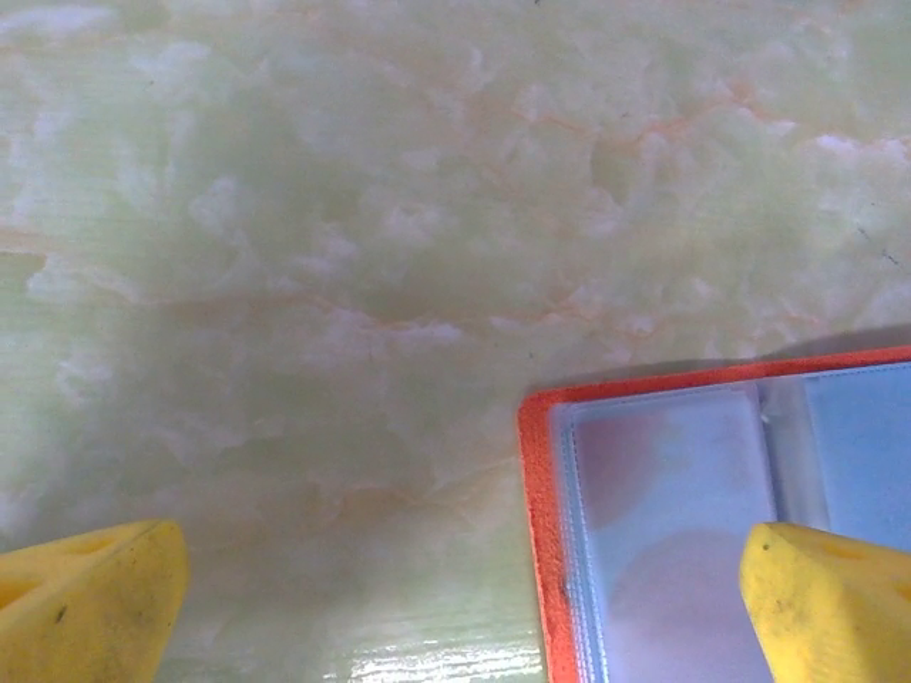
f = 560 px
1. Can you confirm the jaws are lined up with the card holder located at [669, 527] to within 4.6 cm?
no
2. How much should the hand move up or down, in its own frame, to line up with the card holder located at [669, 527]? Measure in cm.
down by 4.1 cm
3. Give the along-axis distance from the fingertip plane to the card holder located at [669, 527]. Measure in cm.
3.6 cm
